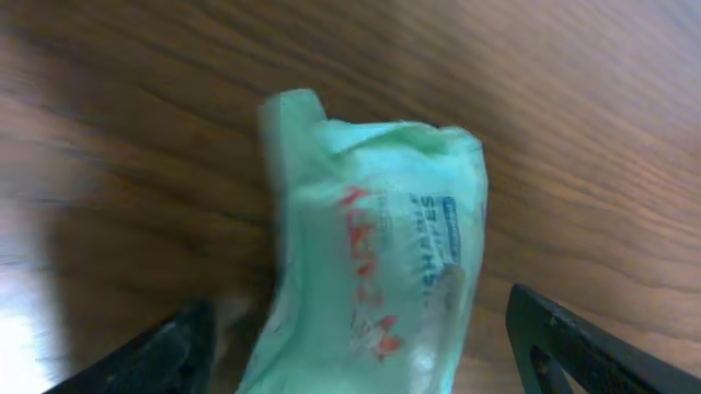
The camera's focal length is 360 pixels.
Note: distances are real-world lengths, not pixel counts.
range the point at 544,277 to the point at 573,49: 11.1 centimeters
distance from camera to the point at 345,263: 8.7 centimeters
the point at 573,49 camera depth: 17.1 centimeters
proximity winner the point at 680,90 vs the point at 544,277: the point at 544,277
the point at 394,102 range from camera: 12.7 centimeters
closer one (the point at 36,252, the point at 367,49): the point at 36,252
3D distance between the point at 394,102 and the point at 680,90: 21.2 centimeters
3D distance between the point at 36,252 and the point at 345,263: 7.4 centimeters
